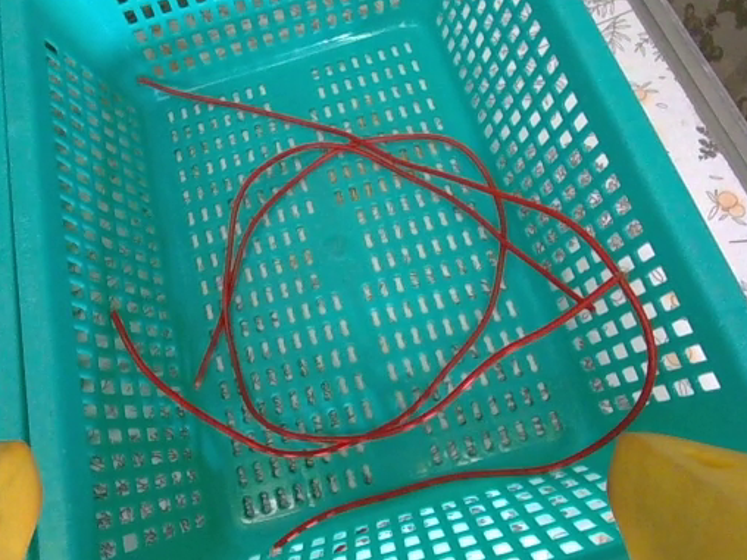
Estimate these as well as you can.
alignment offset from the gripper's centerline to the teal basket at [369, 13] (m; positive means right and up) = (0.04, 0.05)
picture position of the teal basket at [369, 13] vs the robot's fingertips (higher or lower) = higher
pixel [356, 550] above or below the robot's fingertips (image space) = below
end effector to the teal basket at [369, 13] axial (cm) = 33
